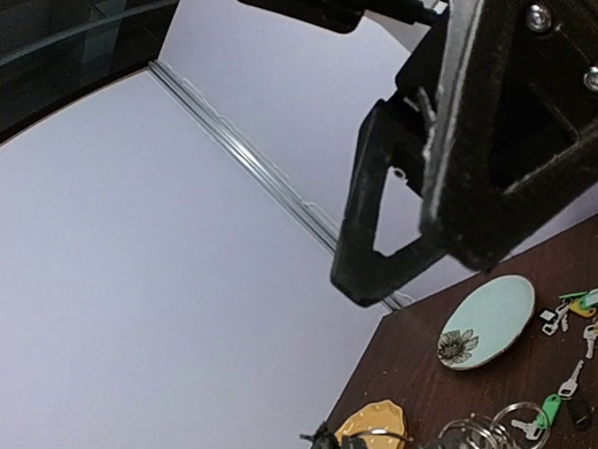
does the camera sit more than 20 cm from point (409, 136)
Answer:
no
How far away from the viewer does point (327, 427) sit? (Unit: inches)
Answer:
approximately 28.9 in
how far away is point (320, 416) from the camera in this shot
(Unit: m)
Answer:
approximately 0.768 m
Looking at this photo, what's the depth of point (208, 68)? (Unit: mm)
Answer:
approximately 893 mm
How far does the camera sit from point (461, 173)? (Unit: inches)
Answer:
approximately 2.4 in
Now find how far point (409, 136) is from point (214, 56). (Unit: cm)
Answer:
approximately 85.2 cm
